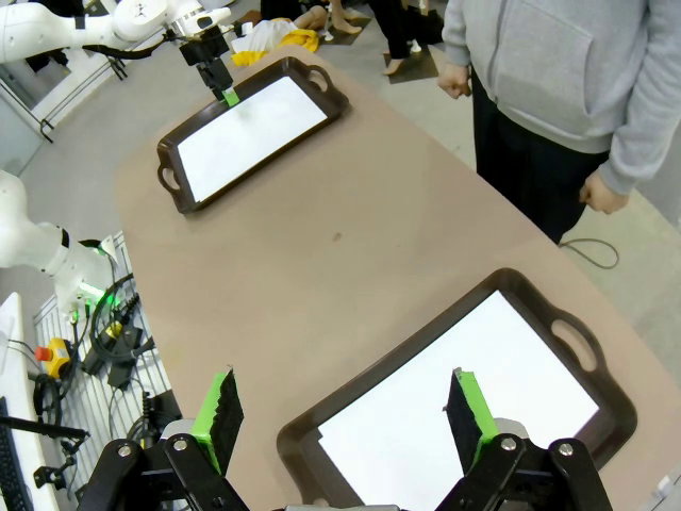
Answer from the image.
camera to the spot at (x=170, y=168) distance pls 77 cm
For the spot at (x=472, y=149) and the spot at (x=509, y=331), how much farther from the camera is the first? 121 cm
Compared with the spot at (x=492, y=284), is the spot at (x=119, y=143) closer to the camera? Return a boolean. false
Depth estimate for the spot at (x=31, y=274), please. 220 cm
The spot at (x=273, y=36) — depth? 221 cm
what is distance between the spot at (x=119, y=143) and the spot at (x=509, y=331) 301 cm
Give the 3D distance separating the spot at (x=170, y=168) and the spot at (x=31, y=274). 245 cm
